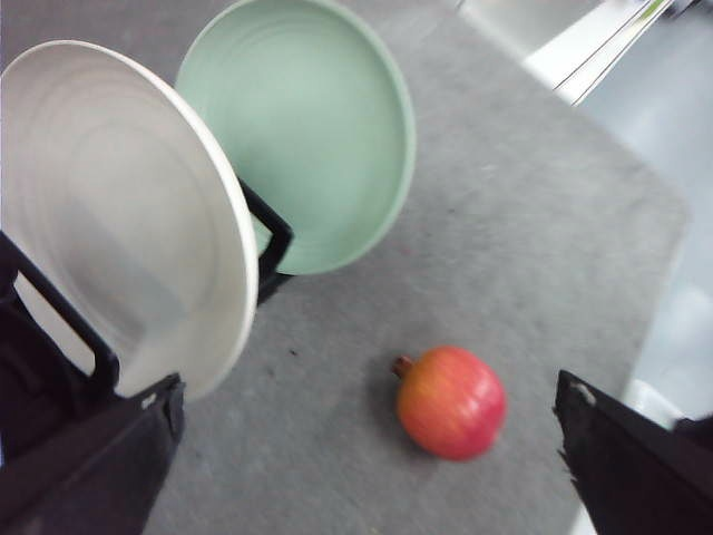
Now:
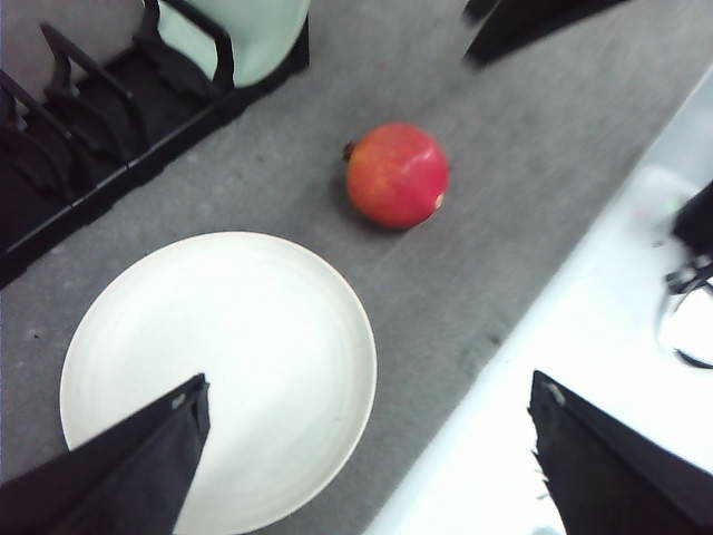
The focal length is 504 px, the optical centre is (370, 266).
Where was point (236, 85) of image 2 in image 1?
[276, 270]
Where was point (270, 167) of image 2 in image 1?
[304, 365]
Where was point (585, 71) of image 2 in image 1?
[579, 279]
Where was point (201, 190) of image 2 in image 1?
[228, 391]
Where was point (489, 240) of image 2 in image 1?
[523, 463]
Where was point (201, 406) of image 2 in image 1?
on the gripper
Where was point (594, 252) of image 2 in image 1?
hidden
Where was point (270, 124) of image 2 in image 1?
[302, 310]
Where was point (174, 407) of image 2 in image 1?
on the gripper
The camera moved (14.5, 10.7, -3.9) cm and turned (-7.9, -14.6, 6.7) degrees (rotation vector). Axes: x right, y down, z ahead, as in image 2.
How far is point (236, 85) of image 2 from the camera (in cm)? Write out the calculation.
Match in image 1: (276, 270)
Lens distortion: small
Corrected for the turn = (276, 270) rotated by (7.9, 14.6, -6.7) degrees = (402, 204)
Disparity in x = 402 - 236 = 166 px
Pixels from centre = 402 - 370 = 32 px
Depth = (focal length * move right - pixels from centre * move ahead) / disparity = (504 * 14.5 - 32 * (-3.9)) / 166 = (7308 - (-124.8)) / 166 = 7432.8 / 166 = 44.8 cm
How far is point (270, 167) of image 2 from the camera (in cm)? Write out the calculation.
Match in image 1: (304, 365)
Lens distortion: small
Corrected for the turn = (304, 365) rotated by (7.9, 14.6, -6.7) degrees = (441, 294)
Disparity in x = 441 - 270 = 171 px
Pixels from centre = 441 - 370 = 71 px
Depth = (focal length * move right - pixels from centre * move ahead) / disparity = (504 * 14.5 - 71 * (-3.9)) / 171 = (7308 - (-276.9)) / 171 = 7584.9 / 171 = 44.4 cm
